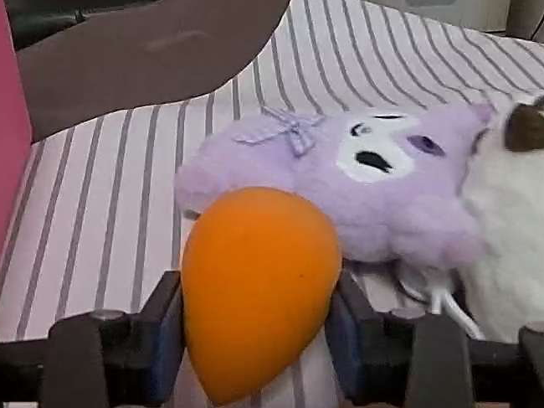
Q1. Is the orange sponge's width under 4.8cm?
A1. Yep

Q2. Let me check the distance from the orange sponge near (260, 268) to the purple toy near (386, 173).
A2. 7.3cm

